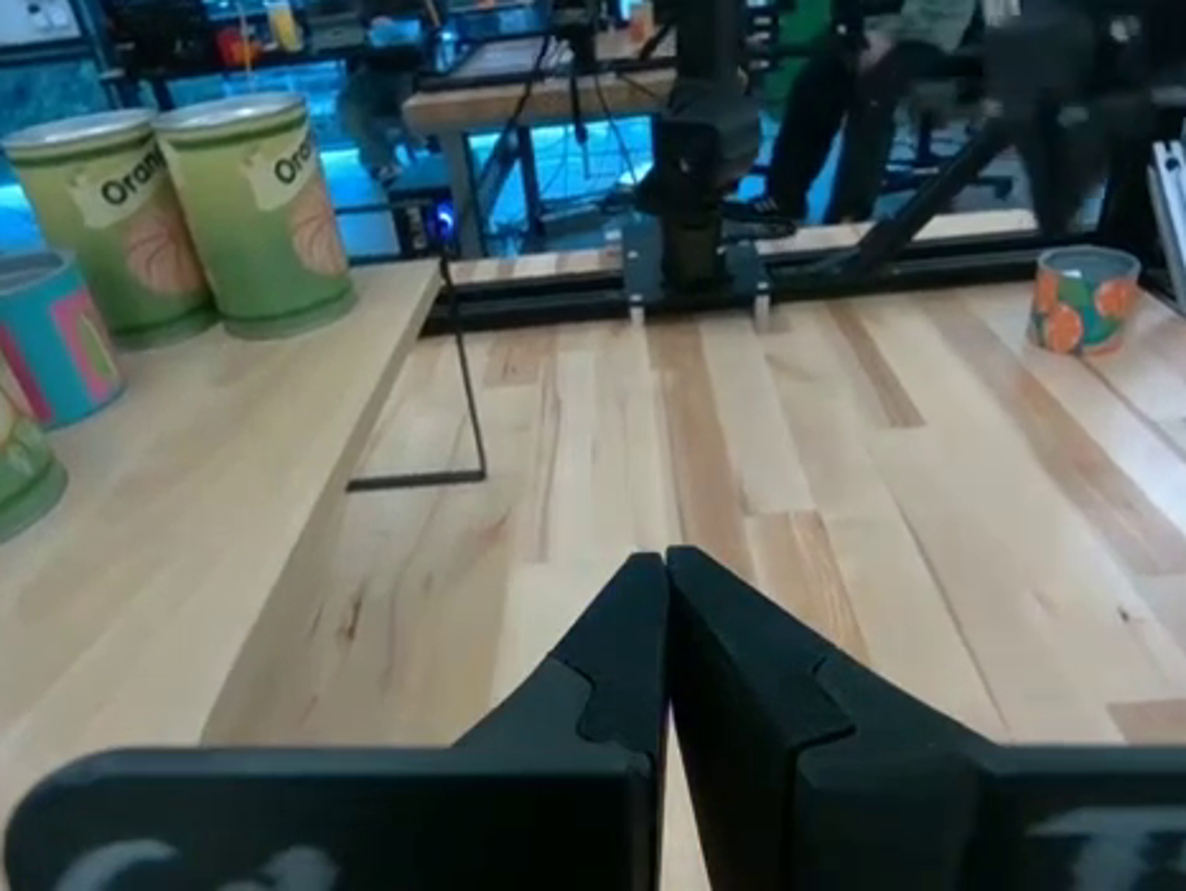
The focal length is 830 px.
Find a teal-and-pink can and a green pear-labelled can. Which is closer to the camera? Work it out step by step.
Teal-and-pink can: pixel (29, 291), depth ≈ 31.4 cm
Green pear-labelled can: pixel (237, 143), depth ≈ 34.9 cm
Comparison: 31.4 < 34.9
Answer: teal-and-pink can
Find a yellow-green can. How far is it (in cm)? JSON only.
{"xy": [92, 169], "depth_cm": 35.9}
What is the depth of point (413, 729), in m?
0.372
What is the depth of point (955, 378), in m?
0.585
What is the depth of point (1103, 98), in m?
0.446
